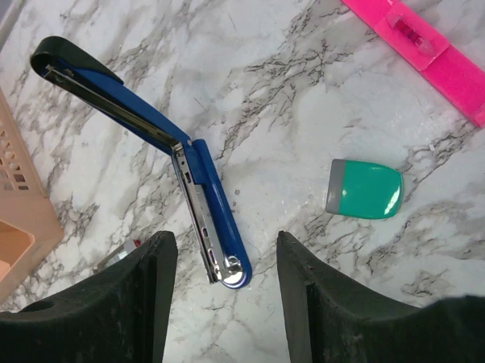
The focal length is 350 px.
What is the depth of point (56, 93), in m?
0.481
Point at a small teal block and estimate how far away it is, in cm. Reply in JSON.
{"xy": [366, 189], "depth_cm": 25.9}
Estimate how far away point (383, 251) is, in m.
0.276
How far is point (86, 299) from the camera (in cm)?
7.7
